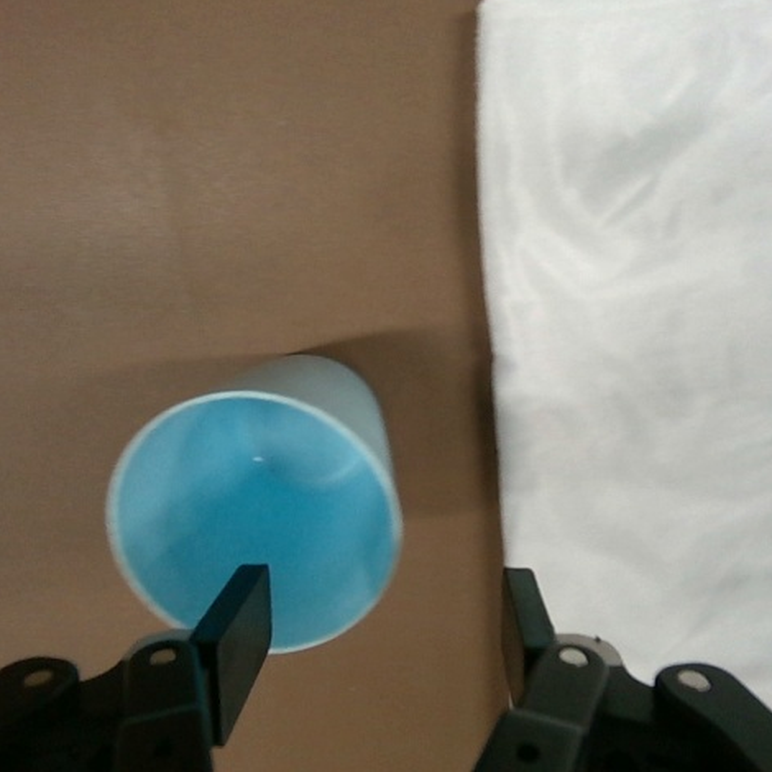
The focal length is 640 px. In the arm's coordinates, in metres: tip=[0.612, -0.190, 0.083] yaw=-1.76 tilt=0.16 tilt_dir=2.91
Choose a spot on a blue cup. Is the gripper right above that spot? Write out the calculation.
Blue cup: pixel (266, 468)
Spot straight below the gripper: (387, 595)
Error right in the picture ~ -0.051 m
Error up in the picture ~ 0.010 m
Picture right, in the arm's axes = (cos(yaw), sin(yaw)) = (cos(-1.76), sin(-1.76)) = (-0.188, -0.982)
Picture up, in the arm's axes = (-sin(yaw), cos(yaw)) = (0.982, -0.188)
Move = error right * picture right + error up * picture up = -0.051 * (-0.188, -0.982) + 0.010 * (0.982, -0.188) = (0.019, 0.048) m
Goal = tip + move = (0.612, -0.190) + (0.019, 0.048) = (0.631, -0.142) m
Length of the move = sqrt(0.019**2 + 0.048**2) = 0.052 m
Lined up (within 0.02 m)? 0.052 >= 0.02, so no
